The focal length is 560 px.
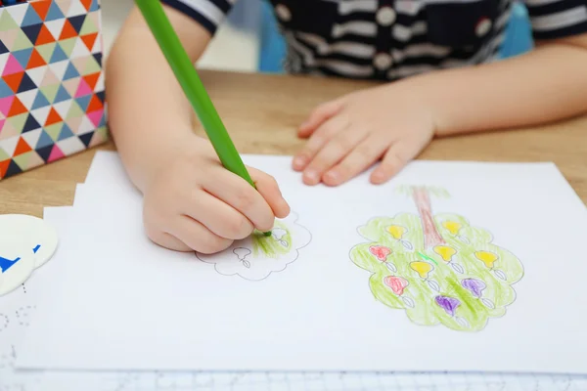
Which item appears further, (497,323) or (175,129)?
(175,129)

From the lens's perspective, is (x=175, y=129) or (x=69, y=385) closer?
(x=69, y=385)

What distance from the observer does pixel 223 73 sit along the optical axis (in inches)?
26.2

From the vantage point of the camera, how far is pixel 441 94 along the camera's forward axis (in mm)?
587

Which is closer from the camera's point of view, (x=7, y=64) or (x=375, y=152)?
(x=7, y=64)

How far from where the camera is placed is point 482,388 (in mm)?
323

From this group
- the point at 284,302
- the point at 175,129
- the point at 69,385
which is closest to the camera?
the point at 69,385

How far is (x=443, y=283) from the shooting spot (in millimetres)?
383

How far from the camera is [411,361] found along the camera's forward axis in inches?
12.9

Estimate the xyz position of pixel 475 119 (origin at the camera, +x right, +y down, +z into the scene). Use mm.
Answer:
(188, -78, 578)

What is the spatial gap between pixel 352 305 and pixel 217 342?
0.29ft

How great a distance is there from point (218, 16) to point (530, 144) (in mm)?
366

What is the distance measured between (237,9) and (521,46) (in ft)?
2.47

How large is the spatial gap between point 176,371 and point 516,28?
904 mm

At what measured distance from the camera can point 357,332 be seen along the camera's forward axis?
0.34m

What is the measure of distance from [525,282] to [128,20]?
47 cm

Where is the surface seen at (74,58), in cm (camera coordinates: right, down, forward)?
(-18, -11, 45)

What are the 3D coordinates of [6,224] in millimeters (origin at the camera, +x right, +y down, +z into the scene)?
(-206, 21, 404)

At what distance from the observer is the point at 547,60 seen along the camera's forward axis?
2.07 feet

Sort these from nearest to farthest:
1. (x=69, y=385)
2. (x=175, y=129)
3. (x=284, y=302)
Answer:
(x=69, y=385)
(x=284, y=302)
(x=175, y=129)

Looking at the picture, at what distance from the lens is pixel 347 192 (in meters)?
0.48

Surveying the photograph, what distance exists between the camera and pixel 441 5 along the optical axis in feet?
2.24

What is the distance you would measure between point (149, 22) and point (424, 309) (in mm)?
242
